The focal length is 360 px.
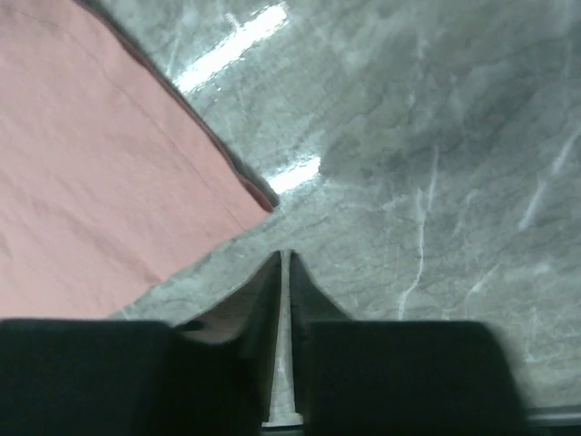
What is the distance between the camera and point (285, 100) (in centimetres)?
16.0

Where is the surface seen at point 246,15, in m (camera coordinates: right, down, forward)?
(-0.021, -0.082, 0.145)

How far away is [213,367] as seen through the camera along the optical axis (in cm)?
4.6

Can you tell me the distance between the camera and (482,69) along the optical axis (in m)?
0.134

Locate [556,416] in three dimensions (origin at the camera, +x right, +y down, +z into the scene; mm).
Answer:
(165, 128, 226)

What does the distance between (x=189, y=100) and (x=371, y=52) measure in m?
0.088

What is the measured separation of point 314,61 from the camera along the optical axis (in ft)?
0.484

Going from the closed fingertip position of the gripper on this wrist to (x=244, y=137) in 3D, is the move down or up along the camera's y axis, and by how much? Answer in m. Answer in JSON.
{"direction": "up", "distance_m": 0.057}

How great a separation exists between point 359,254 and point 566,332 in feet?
0.387

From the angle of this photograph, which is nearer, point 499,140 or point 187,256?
point 499,140

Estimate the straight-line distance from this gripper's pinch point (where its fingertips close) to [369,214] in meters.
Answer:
0.055

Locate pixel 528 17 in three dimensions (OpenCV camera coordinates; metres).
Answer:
(0.080, -0.069, 0.122)

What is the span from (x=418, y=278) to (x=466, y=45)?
0.116m

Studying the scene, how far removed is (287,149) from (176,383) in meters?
0.147

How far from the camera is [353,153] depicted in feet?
0.542

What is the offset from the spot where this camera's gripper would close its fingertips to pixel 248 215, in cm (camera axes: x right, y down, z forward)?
(-2.2, -1.9, 5.0)

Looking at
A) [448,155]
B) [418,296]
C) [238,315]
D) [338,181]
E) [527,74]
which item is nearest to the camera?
[238,315]

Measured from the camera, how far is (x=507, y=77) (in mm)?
133

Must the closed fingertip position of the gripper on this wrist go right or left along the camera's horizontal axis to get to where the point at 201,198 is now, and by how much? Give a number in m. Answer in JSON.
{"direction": "left", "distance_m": 0.049}

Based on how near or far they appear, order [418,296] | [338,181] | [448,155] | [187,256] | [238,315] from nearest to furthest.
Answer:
[238,315]
[448,155]
[338,181]
[418,296]
[187,256]

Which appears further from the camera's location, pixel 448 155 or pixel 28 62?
pixel 28 62

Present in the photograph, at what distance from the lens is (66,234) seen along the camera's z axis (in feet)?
0.821

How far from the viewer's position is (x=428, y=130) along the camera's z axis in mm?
151

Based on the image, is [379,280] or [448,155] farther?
[379,280]

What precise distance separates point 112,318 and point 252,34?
258mm

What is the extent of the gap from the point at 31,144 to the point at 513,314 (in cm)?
29.3

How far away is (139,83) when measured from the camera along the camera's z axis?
0.172 m
